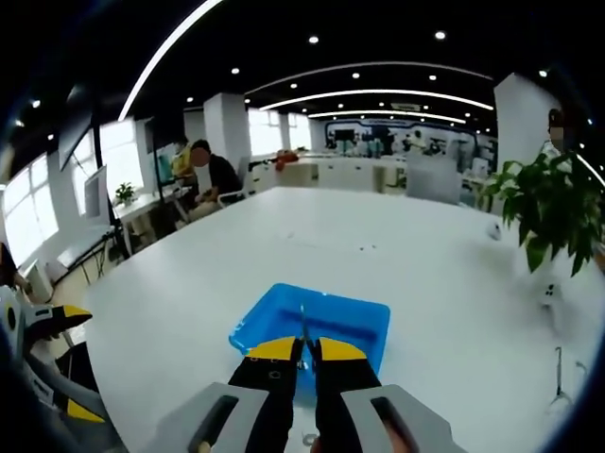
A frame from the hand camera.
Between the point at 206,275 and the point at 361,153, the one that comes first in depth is the point at 206,275.
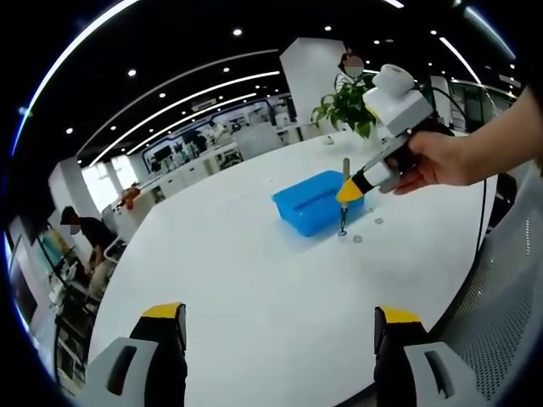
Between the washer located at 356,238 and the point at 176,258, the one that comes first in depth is the washer located at 356,238.
